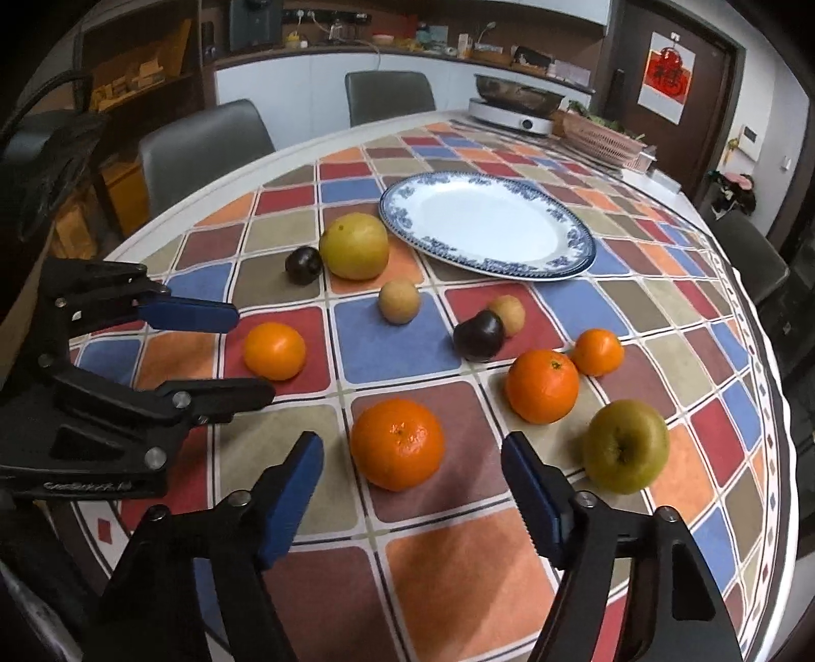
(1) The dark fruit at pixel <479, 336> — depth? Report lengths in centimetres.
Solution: 16.6 cm
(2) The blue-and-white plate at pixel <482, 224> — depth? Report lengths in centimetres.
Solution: 27.7 cm
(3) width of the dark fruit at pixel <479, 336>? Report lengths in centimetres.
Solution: 3.0 cm
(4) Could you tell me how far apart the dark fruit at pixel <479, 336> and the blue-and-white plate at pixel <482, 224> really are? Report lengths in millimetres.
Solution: 162 mm
